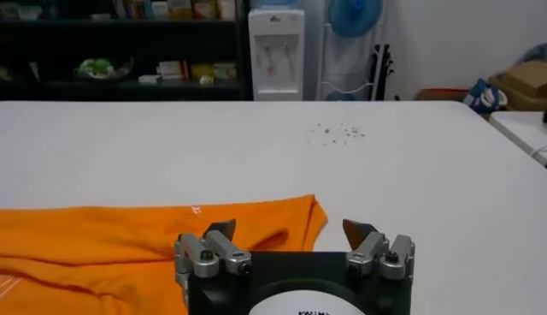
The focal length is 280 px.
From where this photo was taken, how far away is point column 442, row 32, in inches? approx. 69 inches
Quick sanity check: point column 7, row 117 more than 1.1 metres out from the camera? no
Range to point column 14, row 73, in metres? approx. 2.05 metres
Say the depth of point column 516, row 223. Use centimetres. approx. 35 centimetres
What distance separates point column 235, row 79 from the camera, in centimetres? approx. 187 centimetres
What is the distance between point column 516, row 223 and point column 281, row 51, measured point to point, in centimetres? approx. 141 centimetres
